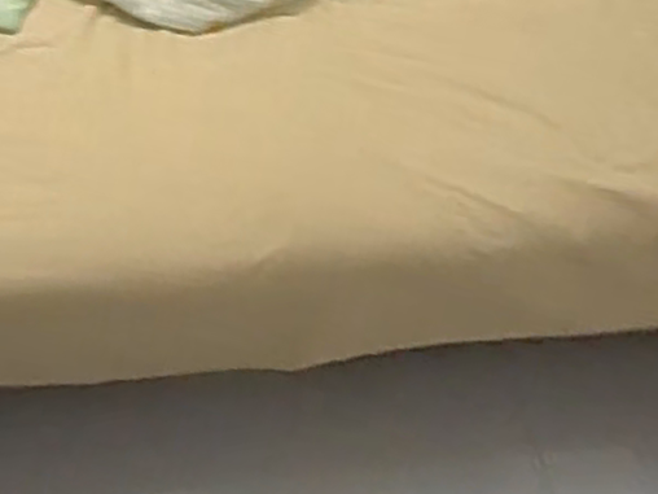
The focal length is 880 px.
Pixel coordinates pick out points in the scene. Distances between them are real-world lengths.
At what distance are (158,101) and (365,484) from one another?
2.530ft

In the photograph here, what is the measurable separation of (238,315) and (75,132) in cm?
37.6

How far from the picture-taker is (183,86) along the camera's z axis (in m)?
1.235

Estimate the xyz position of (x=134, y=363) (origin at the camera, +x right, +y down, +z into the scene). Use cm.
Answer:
(-31.4, 18.8, 138.1)

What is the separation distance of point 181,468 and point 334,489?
27.2 centimetres

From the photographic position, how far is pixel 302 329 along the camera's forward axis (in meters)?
1.379

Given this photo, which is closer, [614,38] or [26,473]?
[614,38]

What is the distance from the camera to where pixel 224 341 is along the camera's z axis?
1.375m

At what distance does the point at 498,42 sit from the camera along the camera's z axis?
130.6cm

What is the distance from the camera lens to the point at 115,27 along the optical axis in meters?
1.228

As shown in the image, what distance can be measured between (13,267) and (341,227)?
19.08 inches

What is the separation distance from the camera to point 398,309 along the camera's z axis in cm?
140.1

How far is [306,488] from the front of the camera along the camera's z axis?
154.3cm

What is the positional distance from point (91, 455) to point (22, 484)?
0.496 feet

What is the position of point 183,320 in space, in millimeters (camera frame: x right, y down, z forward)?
(-228, 115, 1351)

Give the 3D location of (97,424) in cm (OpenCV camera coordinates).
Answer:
(-40.2, 31.0, 147.6)

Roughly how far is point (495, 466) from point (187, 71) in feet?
2.849

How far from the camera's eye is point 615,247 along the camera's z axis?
1.225 m

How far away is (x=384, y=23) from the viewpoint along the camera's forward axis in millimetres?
1303
